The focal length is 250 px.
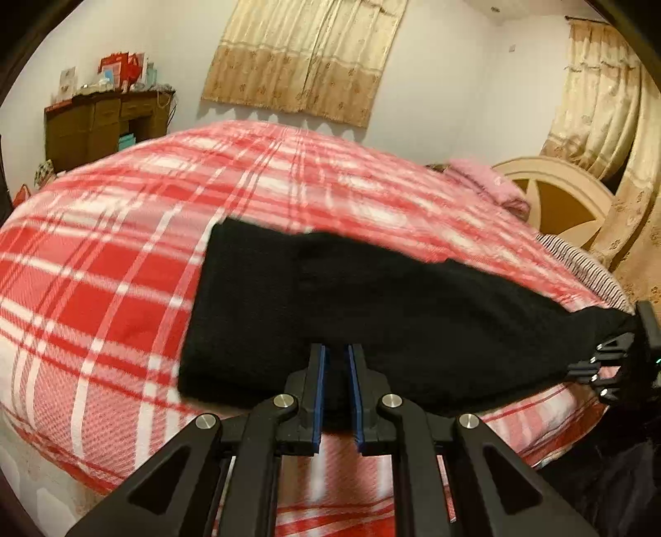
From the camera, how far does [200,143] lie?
388 millimetres

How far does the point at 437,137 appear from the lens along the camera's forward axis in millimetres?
2057

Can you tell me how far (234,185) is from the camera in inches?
11.14

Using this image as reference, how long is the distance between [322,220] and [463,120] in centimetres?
265.8

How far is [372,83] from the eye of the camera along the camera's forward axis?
5.516 ft

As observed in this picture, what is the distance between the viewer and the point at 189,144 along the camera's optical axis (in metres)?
0.370

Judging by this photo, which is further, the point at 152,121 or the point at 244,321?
the point at 152,121

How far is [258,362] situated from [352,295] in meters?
0.075

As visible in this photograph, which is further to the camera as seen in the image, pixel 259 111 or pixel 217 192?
pixel 259 111

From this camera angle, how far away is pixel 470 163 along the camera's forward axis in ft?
4.416

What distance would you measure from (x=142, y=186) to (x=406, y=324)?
28.8 cm

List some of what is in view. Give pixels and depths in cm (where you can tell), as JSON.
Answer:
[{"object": "wooden desk", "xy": [103, 123]}, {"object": "pink pillow", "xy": [488, 181], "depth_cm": 121.1}, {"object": "round headboard", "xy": [566, 198]}]

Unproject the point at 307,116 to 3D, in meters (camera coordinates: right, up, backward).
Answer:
(-0.220, 1.497, -1.882)

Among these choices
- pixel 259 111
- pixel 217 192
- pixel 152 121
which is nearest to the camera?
pixel 217 192

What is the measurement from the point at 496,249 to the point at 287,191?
430 mm

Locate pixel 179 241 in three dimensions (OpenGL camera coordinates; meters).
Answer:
(-0.115, 0.034, -0.164)

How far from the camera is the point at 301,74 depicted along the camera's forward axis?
1542 millimetres

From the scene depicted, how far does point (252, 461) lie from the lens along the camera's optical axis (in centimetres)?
4.9
